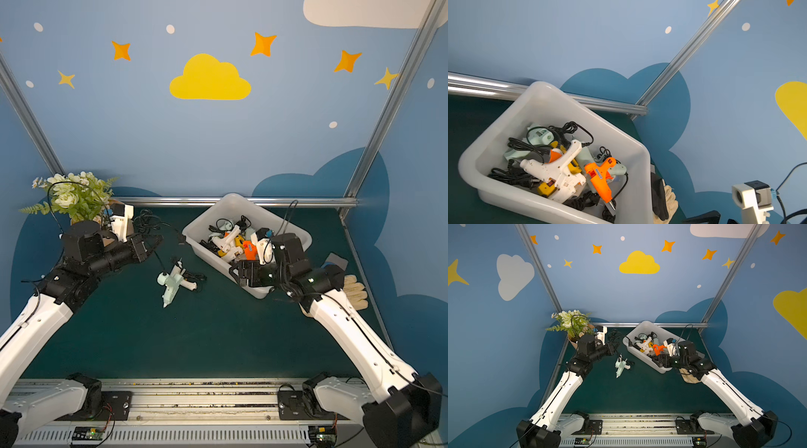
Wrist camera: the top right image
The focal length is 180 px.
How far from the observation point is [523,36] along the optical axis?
45.1 cm

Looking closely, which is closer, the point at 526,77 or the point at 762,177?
the point at 526,77

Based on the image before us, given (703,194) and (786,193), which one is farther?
(703,194)

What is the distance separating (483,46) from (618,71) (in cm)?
37.5

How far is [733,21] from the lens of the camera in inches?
26.96

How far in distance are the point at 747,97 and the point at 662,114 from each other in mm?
356

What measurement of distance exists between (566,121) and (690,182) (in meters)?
0.563

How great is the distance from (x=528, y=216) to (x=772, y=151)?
2.408 ft

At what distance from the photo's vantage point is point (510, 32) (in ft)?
1.417

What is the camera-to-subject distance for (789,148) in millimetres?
533

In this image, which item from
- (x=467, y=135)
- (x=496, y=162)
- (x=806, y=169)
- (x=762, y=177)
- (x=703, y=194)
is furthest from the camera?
(x=703, y=194)

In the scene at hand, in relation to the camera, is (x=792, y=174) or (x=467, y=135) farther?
(x=792, y=174)

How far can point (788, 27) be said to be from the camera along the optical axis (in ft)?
1.892

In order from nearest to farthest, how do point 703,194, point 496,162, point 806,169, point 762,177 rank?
1. point 496,162
2. point 806,169
3. point 762,177
4. point 703,194

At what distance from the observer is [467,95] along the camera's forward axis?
1.370 feet

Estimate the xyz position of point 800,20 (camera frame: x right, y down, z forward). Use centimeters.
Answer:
(54.4, -26.6, 56.0)

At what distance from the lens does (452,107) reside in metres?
0.428

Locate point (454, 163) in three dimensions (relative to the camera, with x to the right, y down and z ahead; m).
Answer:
(-0.334, 0.095, 0.362)

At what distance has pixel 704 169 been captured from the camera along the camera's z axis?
0.702 metres

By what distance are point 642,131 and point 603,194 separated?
1.750ft

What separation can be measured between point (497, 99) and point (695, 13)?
67.3 centimetres

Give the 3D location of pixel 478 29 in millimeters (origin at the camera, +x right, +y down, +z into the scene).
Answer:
(-291, -149, 400)

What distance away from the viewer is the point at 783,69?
0.572m
